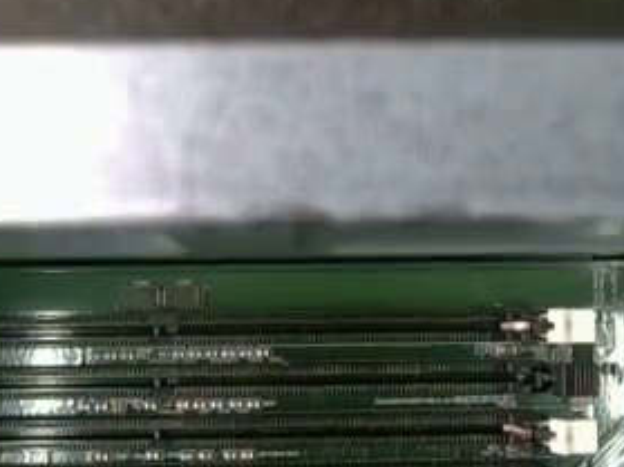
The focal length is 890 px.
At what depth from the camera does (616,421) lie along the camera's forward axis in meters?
0.180

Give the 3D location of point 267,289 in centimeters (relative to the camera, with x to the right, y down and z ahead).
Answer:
(-0.9, 1.1, 17.9)

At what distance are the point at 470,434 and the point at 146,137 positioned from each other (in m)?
0.155

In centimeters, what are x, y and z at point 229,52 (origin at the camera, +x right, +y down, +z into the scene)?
(-0.3, -0.7, 3.3)

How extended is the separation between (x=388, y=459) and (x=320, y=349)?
0.085 feet

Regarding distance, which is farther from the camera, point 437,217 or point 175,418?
point 175,418

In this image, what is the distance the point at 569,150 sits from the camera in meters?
0.033

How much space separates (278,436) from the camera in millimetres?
176

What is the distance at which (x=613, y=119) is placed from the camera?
33 millimetres

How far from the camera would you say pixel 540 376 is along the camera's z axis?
16.8 centimetres

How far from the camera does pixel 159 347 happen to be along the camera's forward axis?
177 mm

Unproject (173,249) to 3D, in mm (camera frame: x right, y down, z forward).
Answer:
(-27, 3, 175)

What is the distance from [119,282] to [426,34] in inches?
6.03

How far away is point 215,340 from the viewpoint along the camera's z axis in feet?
0.582

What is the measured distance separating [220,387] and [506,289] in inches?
2.42

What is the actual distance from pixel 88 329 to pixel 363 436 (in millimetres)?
59

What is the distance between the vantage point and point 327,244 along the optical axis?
0.170m

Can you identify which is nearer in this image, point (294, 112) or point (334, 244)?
point (294, 112)

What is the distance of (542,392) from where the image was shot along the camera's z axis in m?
0.171

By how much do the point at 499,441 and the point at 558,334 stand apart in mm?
27

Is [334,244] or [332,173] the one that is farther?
[334,244]
